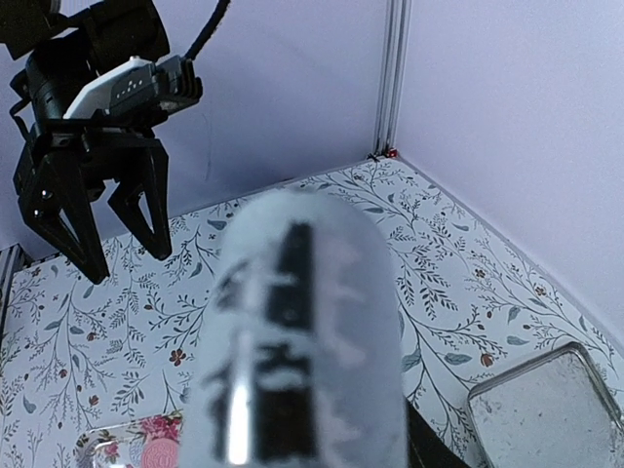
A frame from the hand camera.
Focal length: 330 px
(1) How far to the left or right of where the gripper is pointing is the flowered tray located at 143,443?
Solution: 15.3 centimetres to the left
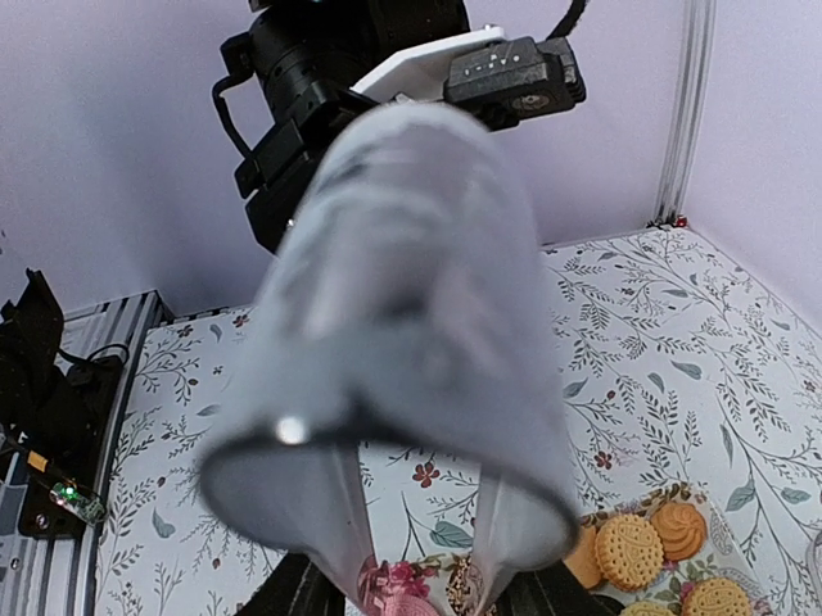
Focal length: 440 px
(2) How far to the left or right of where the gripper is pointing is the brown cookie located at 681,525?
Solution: 16.5 centimetres to the right
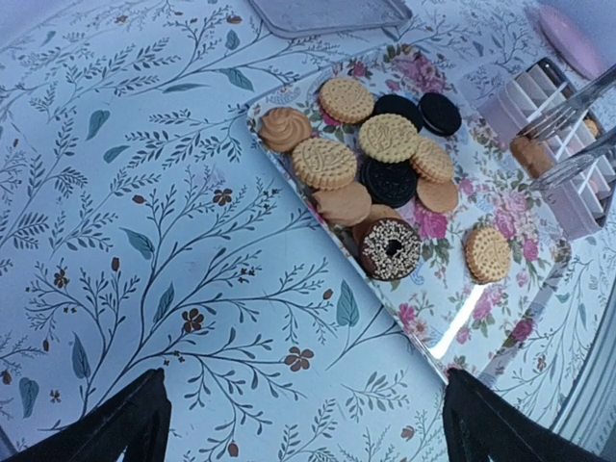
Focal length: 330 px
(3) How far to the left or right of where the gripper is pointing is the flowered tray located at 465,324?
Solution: 12.8 centimetres to the right
